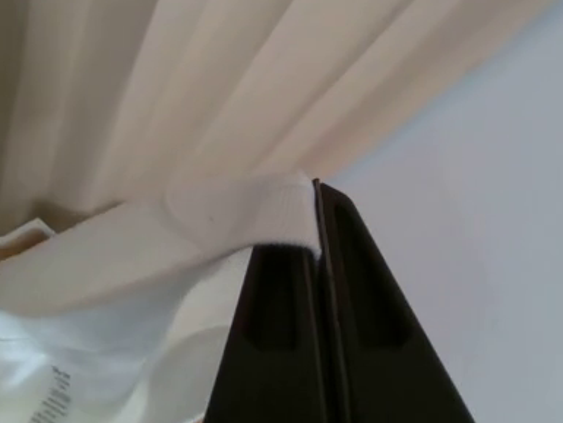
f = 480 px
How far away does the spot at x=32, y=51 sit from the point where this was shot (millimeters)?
The spot at x=32, y=51 has a depth from the camera of 695 millimeters.
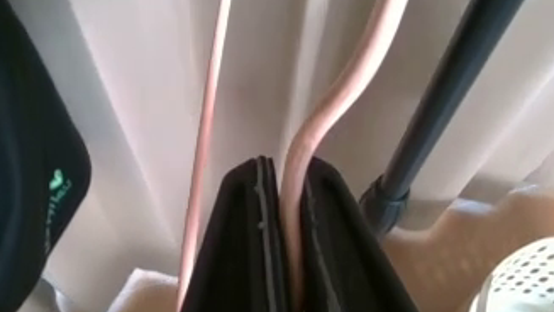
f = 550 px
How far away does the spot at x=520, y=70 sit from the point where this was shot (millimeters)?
The spot at x=520, y=70 has a depth from the camera of 770 millimeters.
